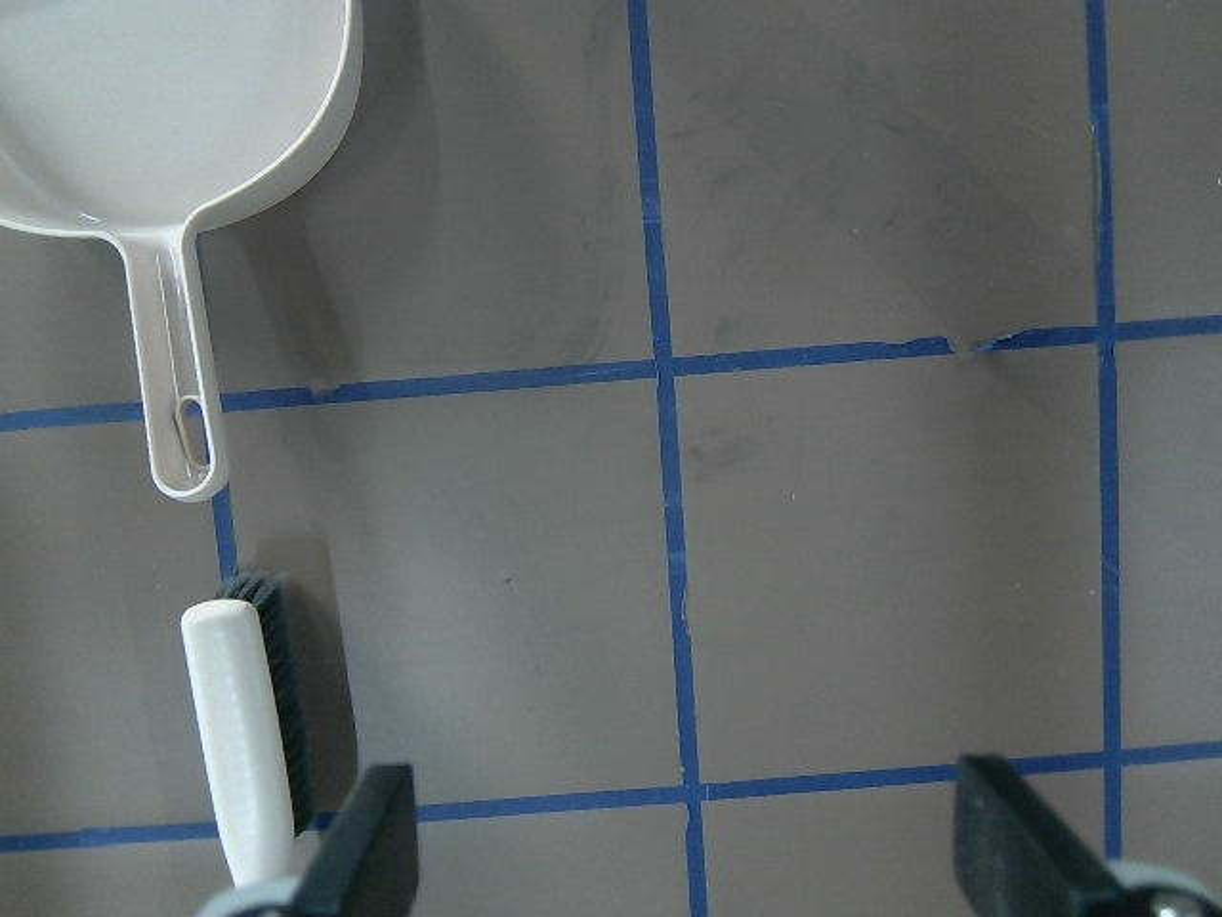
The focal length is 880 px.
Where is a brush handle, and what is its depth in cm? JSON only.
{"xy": [222, 639], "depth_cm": 42.7}
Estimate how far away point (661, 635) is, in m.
0.486
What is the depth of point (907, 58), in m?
0.455
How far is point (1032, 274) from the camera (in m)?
0.466
